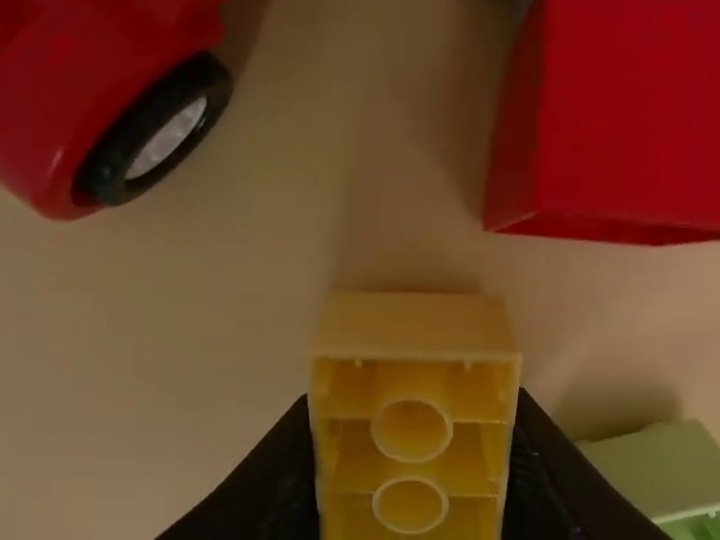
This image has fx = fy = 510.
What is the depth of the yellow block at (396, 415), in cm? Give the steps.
Real span: about 3.0 cm
Opposite edges: (310, 415), (514, 417)
Span in pixels = sqrt((514 - 310)^2 + (417 - 415)^2) = 204 px
Depth = focal length * real span / span in pixels = 510 * 3.0 / 204 = 7.5 cm
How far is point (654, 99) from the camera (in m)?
0.060
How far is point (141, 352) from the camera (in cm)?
10.3
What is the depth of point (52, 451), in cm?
11.2
